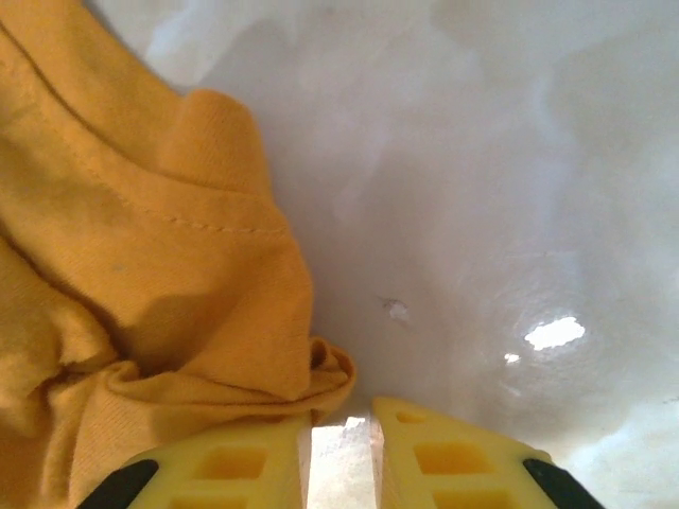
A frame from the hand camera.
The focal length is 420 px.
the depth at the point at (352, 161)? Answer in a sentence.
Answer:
In camera coordinates, the point at (352, 161) has a depth of 8.2 cm.
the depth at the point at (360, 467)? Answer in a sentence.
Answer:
In camera coordinates, the point at (360, 467) has a depth of 9.8 cm.
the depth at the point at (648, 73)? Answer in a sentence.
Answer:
In camera coordinates, the point at (648, 73) has a depth of 7.3 cm.
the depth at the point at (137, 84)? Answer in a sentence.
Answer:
In camera coordinates, the point at (137, 84) has a depth of 8.0 cm.
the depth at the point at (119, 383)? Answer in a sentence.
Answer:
In camera coordinates, the point at (119, 383) has a depth of 7.9 cm.
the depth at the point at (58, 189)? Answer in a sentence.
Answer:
In camera coordinates, the point at (58, 189) has a depth of 8.3 cm.
